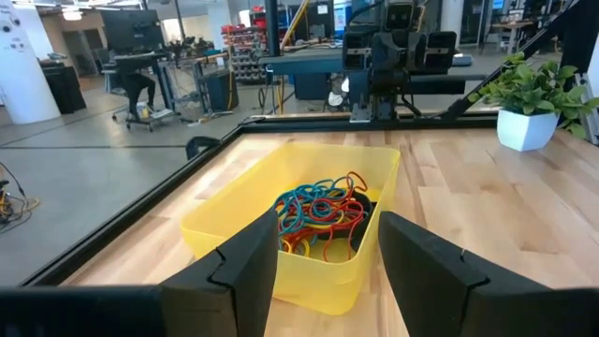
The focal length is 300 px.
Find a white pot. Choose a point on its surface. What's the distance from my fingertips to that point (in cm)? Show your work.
Where the fingertips would meet: pixel (330, 224), depth ≈ 11.0 cm
White pot: pixel (525, 131), depth ≈ 48.8 cm
Forward = object depth − fingertip depth = 48.8 − 11.0 = 37.8 cm
Right of the fingertips ≈ 35.3 cm
Down from the fingertips ≈ -8.4 cm
Straight-line distance = √(forward² + right² + down²) = √(37.8² + 35.3² + (-8.4)²) = 52.4 cm
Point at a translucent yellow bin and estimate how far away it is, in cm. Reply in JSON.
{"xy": [319, 285], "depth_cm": 24.0}
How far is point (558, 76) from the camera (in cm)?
51.5
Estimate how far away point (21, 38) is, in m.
3.35
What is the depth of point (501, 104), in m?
0.52
